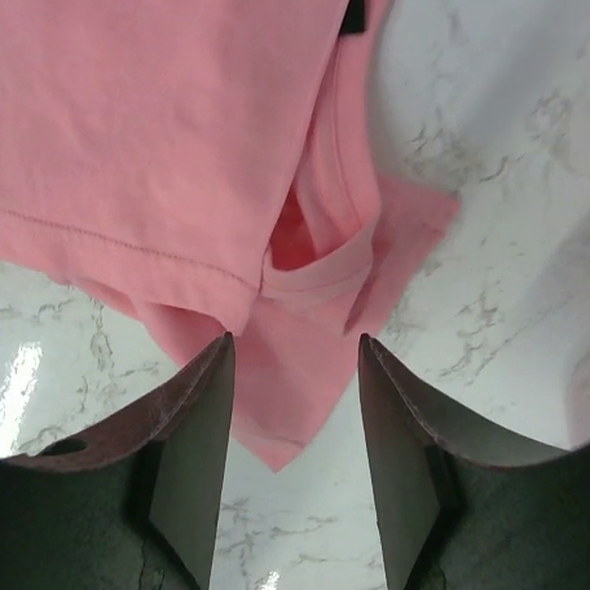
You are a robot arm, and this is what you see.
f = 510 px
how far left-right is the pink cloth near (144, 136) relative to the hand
5.9 centimetres to the left, approximately.
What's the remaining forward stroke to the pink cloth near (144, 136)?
It's 9.1 centimetres.
